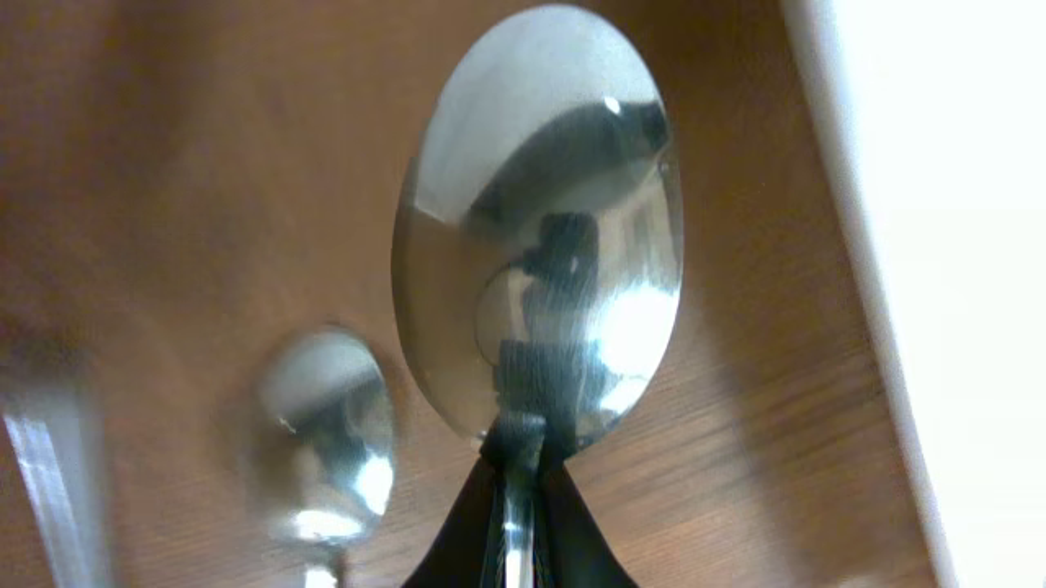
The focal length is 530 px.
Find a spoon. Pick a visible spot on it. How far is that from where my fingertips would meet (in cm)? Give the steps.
Where the fingertips would meet: pixel (519, 483), depth ≈ 9.5 cm
Spoon: pixel (321, 463), depth ≈ 17.8 cm
Ahead = object depth - fingertip depth = 17.8 - 9.5 = 8.3 cm
Right of the fingertips ≈ -6.8 cm
Down from the fingertips ≈ 2.3 cm
Total distance = sqrt(ahead^2 + right^2 + down^2) = sqrt(8.3^2 + (-6.8)^2 + 2.3^2) = 11.0 cm
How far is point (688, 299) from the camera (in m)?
0.181
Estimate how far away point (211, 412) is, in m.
0.173
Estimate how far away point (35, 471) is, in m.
0.171
